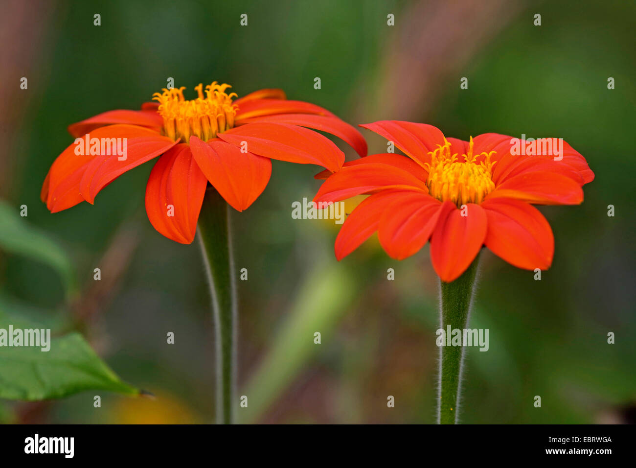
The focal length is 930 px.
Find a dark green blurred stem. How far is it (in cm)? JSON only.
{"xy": [221, 295], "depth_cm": 22.3}
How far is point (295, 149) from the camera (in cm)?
20.1
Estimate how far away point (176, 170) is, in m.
0.201
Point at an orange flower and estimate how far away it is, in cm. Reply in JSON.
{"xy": [196, 150], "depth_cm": 19.9}
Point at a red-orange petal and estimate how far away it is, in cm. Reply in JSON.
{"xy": [320, 125], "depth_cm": 21.3}
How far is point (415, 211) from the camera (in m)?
0.188
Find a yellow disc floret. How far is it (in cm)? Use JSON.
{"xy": [196, 112], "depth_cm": 21.8}
